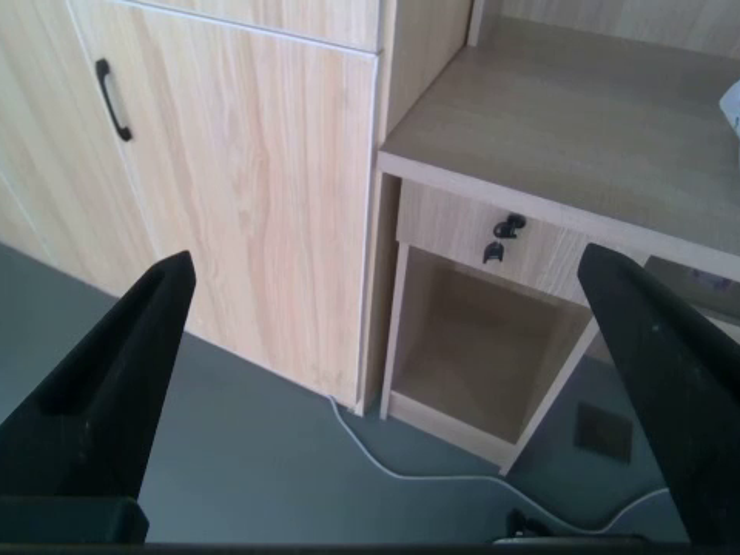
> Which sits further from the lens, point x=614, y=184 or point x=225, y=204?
Point x=225, y=204.
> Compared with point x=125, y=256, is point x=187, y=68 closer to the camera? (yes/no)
Yes.
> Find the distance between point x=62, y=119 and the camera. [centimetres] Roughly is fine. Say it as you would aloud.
Seventy-four centimetres.
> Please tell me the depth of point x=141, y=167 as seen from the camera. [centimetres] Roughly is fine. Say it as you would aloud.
Seventy-three centimetres.
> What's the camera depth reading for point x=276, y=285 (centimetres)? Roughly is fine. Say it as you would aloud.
Seventy-nine centimetres.
